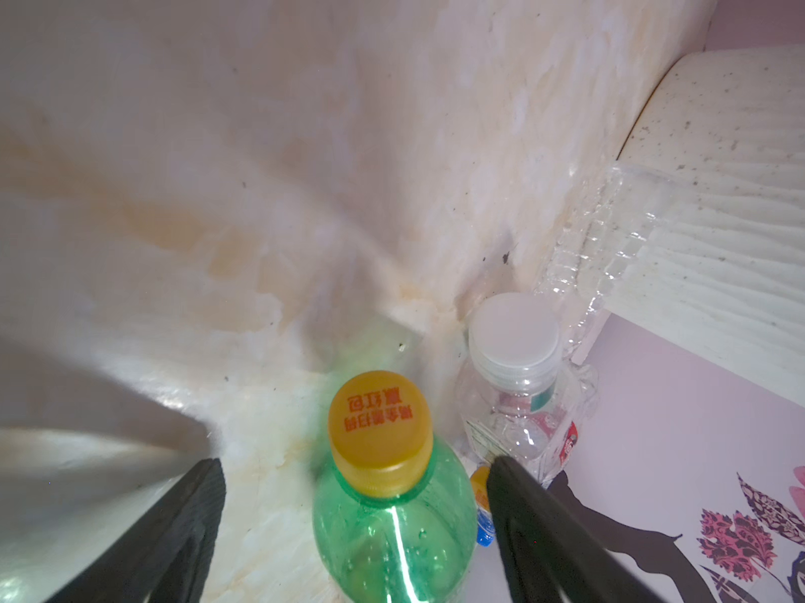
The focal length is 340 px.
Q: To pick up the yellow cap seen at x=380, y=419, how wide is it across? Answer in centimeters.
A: 2.7 cm wide.
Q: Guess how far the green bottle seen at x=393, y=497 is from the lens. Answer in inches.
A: 3.8 in.
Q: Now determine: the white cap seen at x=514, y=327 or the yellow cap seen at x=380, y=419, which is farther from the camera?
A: Probably the white cap.
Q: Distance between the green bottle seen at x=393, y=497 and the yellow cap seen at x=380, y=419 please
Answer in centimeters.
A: About 2.4 cm, straight-line.
